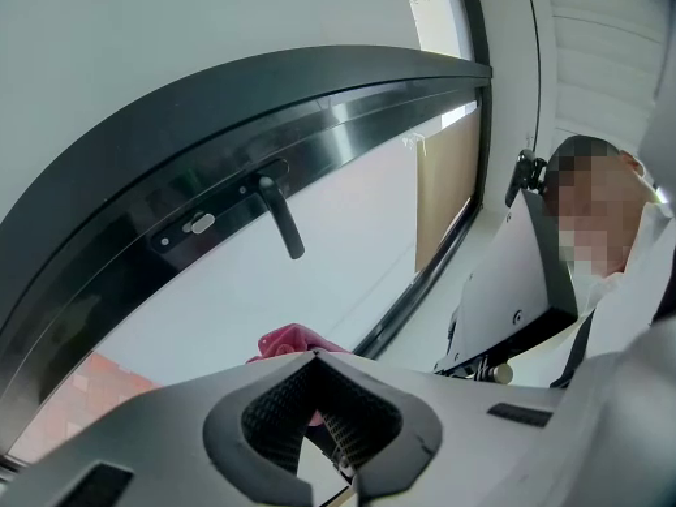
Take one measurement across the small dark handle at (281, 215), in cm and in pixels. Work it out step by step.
Real size ≈ 10.5 cm
Endpoints: (263, 177), (300, 255)
Apparent size = √((300 - 263)² + (255 - 177)²) = 86 px
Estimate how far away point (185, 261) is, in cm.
22.2
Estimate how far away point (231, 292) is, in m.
0.31
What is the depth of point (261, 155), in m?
0.22
